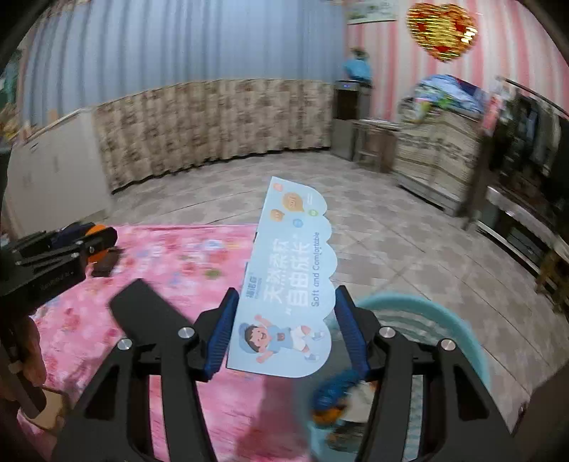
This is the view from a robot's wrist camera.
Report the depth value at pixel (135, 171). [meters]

1.827 meters

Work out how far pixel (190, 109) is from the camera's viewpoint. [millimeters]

1807 millimeters

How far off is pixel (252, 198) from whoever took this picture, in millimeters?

1615 millimeters

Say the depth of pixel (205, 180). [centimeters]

192.7 centimeters

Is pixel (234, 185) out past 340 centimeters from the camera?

no

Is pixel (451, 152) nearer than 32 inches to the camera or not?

no

